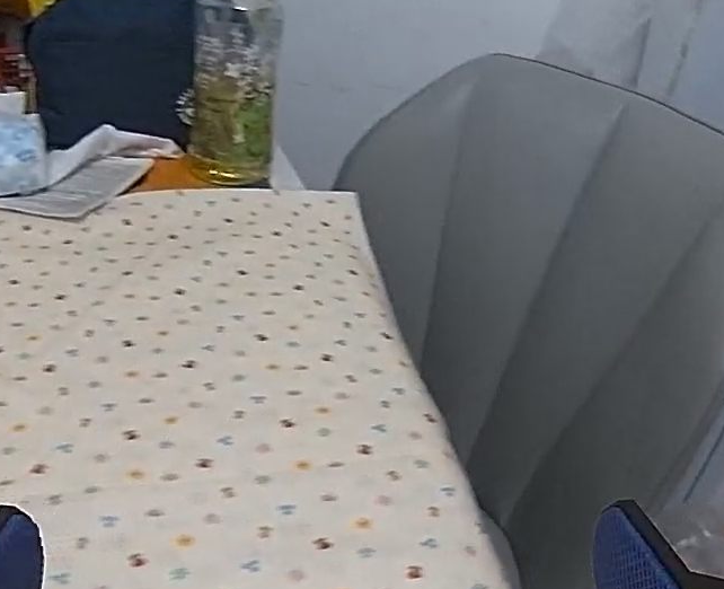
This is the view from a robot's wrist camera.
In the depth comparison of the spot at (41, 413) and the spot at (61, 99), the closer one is the spot at (41, 413).
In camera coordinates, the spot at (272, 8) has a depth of 62.4 centimetres.
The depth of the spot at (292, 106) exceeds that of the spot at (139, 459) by 75.7 centimetres.
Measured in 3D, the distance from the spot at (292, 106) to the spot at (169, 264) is 64.7 centimetres.
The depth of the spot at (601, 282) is 64.3 centimetres.
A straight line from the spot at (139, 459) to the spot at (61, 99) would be 48.0 centimetres long.
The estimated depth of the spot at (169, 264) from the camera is 52.9 centimetres.
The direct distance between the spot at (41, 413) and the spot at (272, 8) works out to 44.1 centimetres.
